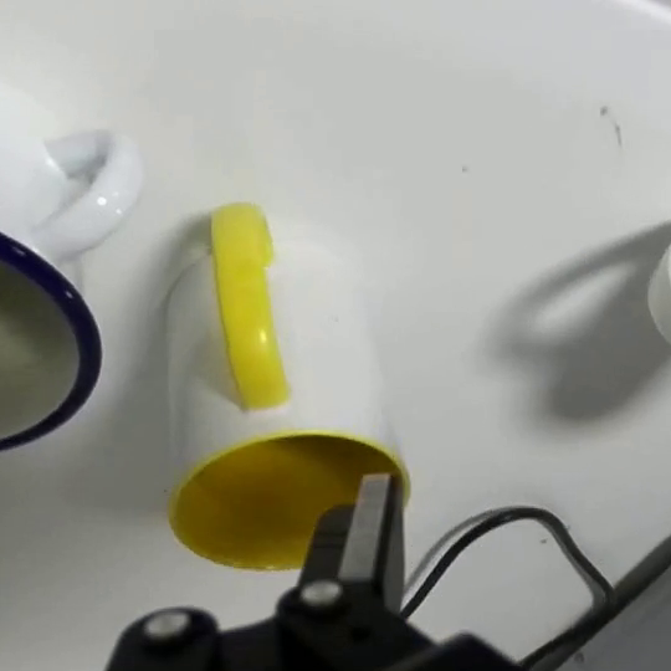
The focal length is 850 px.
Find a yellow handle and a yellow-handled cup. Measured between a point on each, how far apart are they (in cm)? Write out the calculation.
Yellow handle: at (242, 244), depth ≈ 26.0 cm
Yellow-handled cup: at (276, 383), depth ≈ 25.6 cm
Gap across the image ≈ 4.4 cm
Depth gap = 26.0 - 25.6 = 0.4 cm
Total distance = √(gap across the image² + depth gap²) = √(4.4² + 0.4²) = 4.4 cm
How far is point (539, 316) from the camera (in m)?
0.39
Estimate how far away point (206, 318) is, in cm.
29.2
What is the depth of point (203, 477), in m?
0.29
